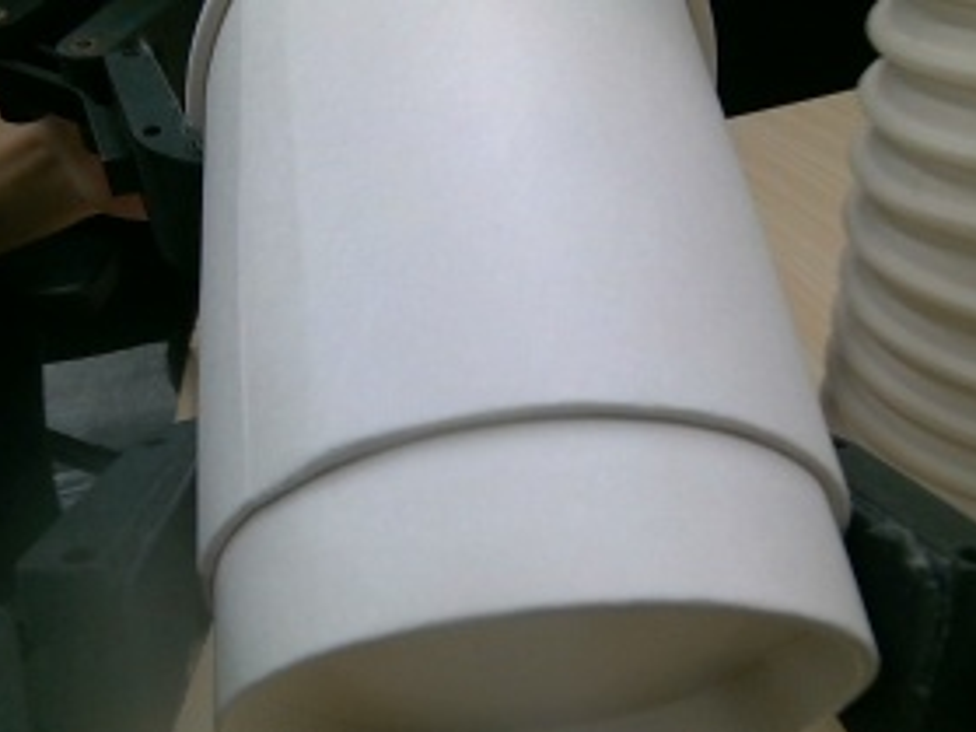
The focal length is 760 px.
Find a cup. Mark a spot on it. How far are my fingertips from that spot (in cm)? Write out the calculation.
Where the fingertips would meet: at (474, 478), depth ≈ 11.2 cm
Cup: at (498, 383), depth ≈ 5.9 cm
Forward = object depth - fingertip depth = 5.9 - 11.2 = -5.3 cm
Right of the fingertips ≈ -0.2 cm
Down from the fingertips ≈ -1.1 cm
Distance = √(forward² + right² + down²) = √((-5.3)² + (-0.2)² + (-1.1)²) = 5.4 cm
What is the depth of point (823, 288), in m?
0.34
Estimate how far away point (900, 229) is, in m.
0.14
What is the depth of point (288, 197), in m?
0.07
